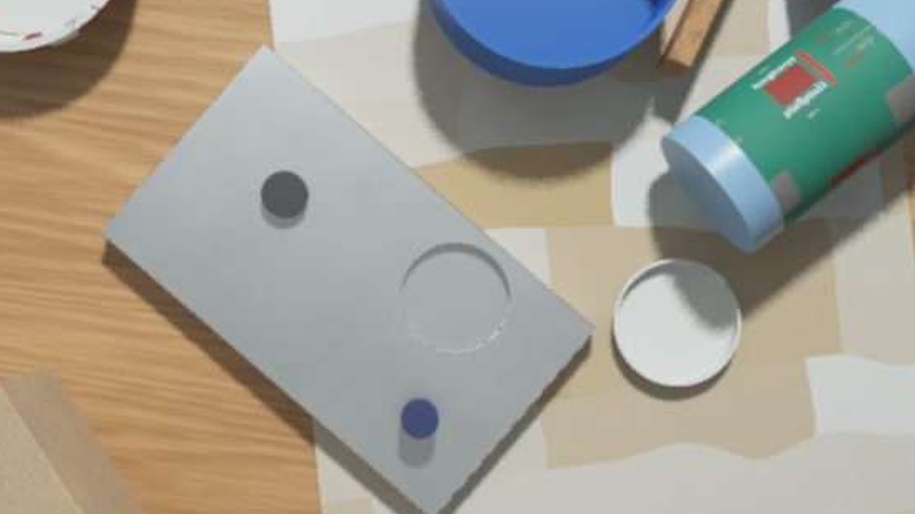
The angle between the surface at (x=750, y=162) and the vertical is 86°.
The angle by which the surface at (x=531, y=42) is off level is 0°.
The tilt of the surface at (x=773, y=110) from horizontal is 25°.
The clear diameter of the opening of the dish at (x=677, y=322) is 5 cm.
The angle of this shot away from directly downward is 3°.
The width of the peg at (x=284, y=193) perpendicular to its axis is 2 cm.
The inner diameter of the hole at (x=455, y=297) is 5 cm.
